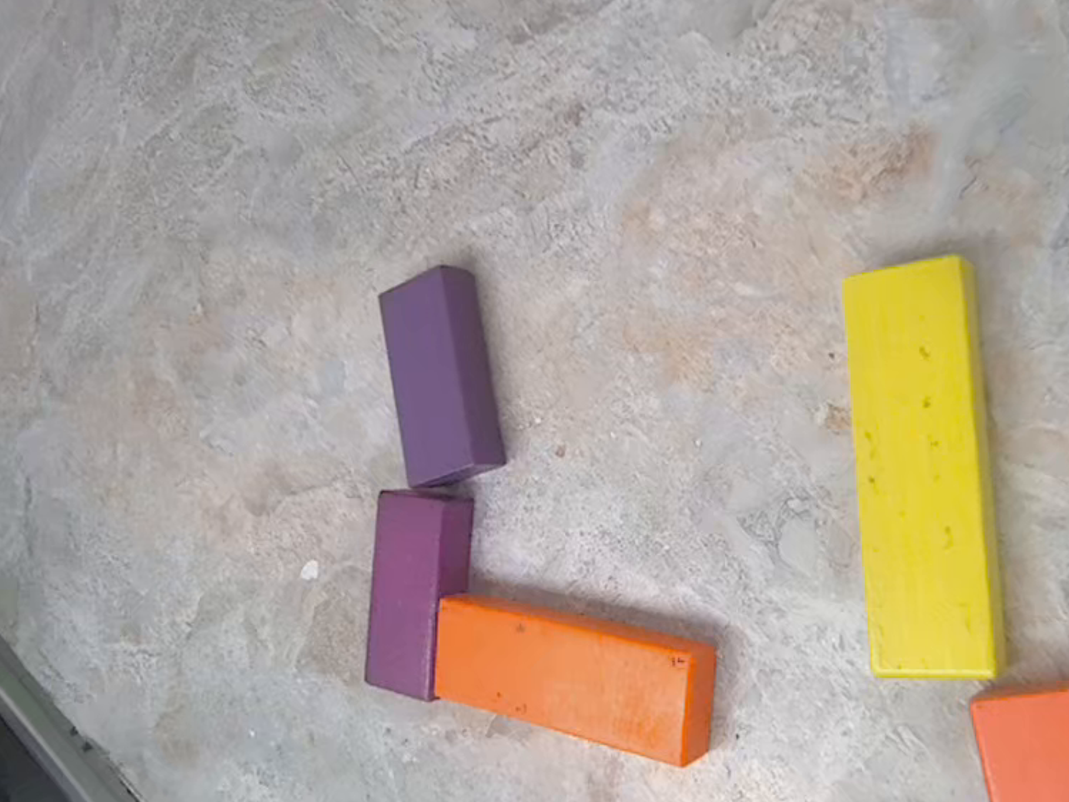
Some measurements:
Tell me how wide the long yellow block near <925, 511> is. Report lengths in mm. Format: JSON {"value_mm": 30}
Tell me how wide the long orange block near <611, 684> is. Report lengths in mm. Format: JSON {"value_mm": 31}
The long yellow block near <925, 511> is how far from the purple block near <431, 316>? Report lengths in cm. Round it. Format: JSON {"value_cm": 17}
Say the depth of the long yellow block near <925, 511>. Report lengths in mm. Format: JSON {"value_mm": 224}
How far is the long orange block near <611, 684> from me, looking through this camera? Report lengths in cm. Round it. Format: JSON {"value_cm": 27}
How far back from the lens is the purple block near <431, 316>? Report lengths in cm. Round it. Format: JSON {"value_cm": 31}
